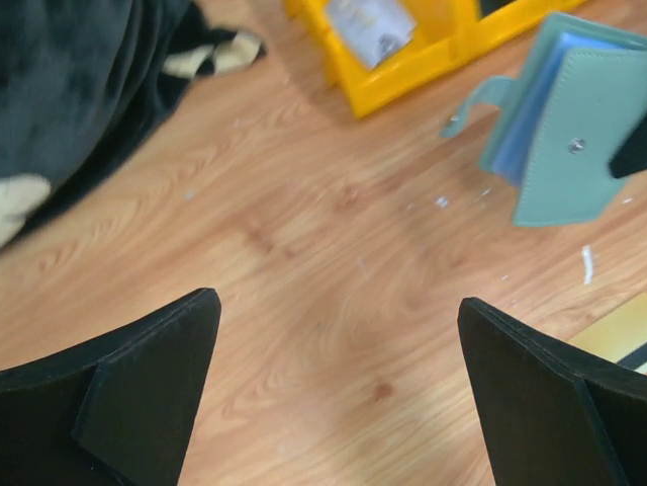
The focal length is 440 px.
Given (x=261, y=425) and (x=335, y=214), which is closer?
(x=261, y=425)

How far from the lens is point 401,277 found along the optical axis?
0.379 m

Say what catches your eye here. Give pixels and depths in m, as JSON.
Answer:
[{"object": "card holder", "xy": [584, 123], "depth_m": 0.232}]

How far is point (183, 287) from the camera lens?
389 millimetres

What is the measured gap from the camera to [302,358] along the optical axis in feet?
1.211

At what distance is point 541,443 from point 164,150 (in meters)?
0.407

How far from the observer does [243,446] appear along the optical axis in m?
0.356

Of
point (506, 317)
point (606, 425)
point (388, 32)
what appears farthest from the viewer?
point (388, 32)

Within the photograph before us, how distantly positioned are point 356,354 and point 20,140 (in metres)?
0.297

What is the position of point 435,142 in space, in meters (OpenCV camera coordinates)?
(0.104, -0.094, 0.405)

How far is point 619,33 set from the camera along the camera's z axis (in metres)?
0.213

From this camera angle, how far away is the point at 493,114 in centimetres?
40.7

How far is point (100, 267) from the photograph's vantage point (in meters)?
0.397

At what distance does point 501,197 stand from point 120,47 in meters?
0.345

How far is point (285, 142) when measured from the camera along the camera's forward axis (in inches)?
16.29

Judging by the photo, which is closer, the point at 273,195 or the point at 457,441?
the point at 457,441

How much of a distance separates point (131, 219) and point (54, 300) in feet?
0.323

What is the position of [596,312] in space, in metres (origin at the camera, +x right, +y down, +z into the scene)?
(0.232, 0.059, 0.362)
